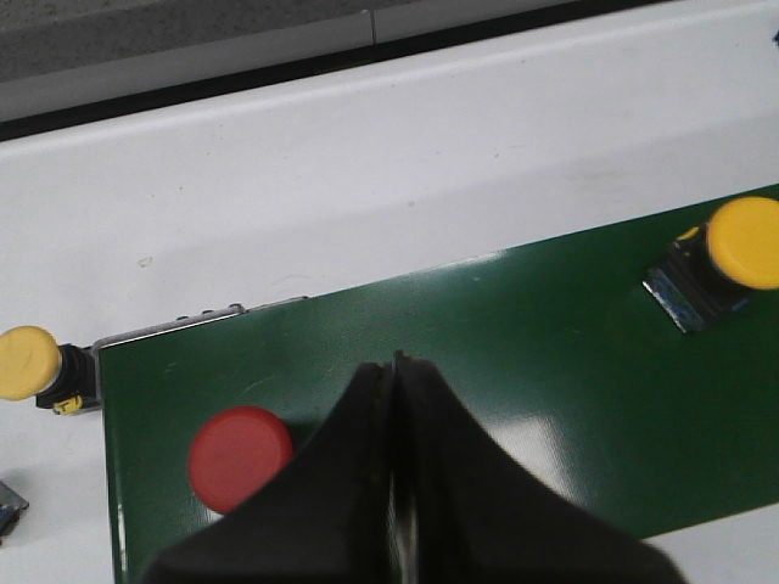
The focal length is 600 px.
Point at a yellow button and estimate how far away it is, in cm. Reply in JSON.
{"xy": [743, 237], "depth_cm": 24.2}
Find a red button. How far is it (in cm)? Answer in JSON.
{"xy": [241, 447], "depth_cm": 22.7}
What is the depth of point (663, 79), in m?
0.419
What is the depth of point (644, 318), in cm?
29.6
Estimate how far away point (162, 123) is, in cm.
43.0
